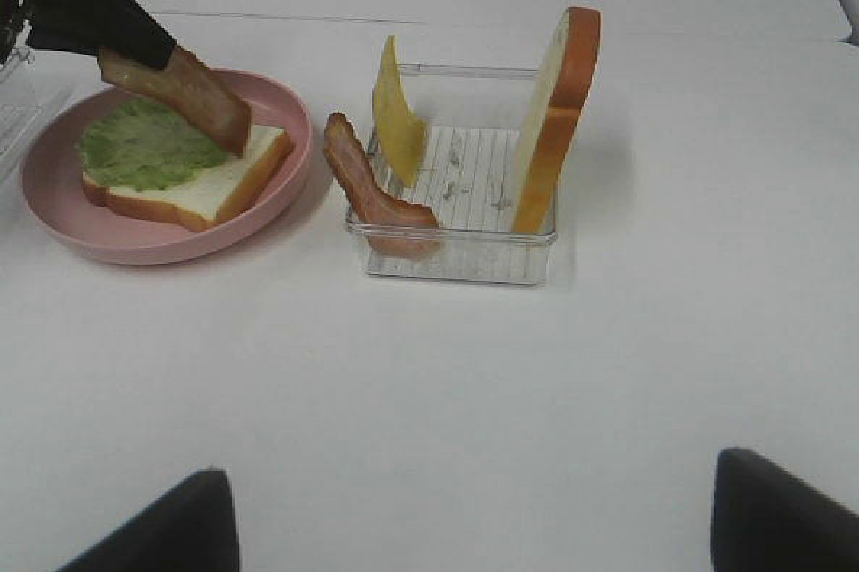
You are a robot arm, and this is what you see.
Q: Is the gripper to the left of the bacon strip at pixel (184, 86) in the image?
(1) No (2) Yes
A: (1)
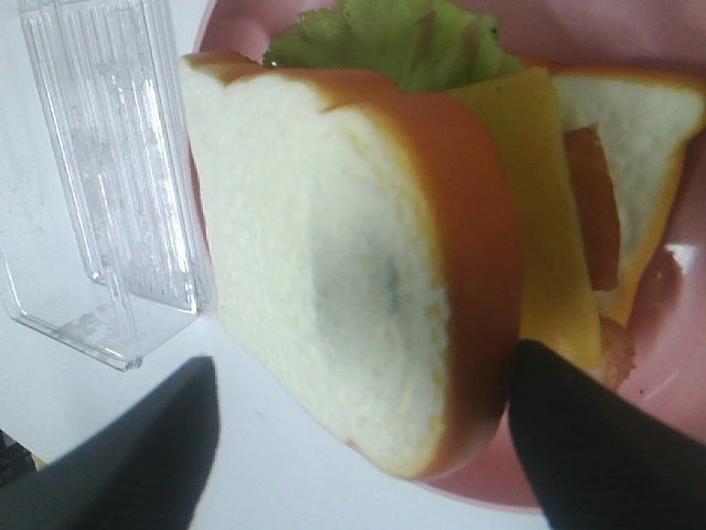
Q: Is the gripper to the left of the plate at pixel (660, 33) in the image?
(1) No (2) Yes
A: (2)
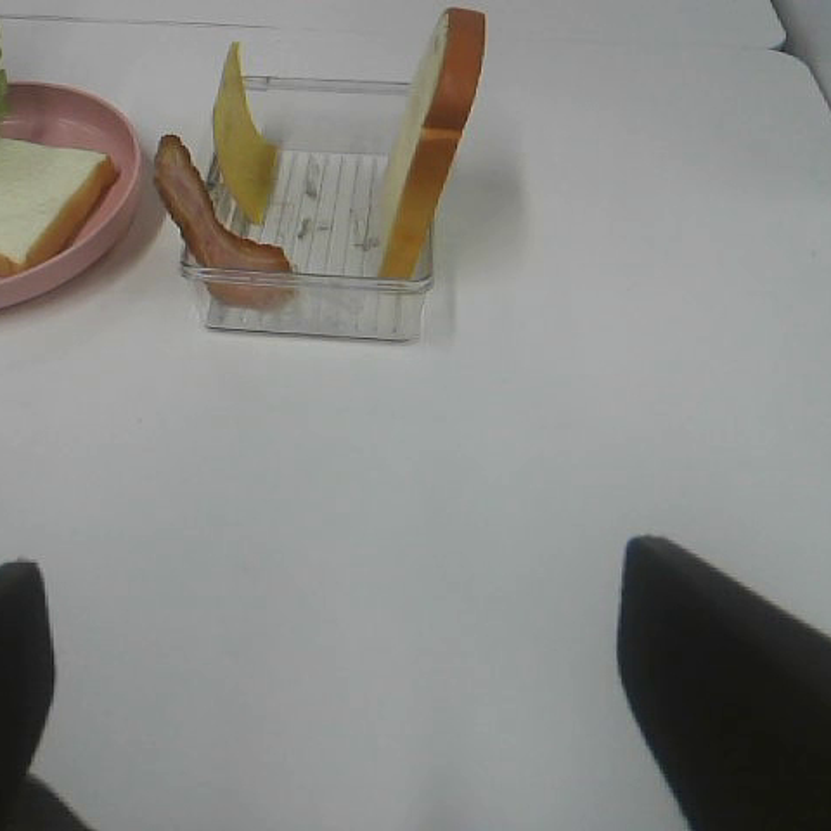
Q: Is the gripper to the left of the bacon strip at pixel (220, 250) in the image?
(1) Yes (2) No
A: (2)
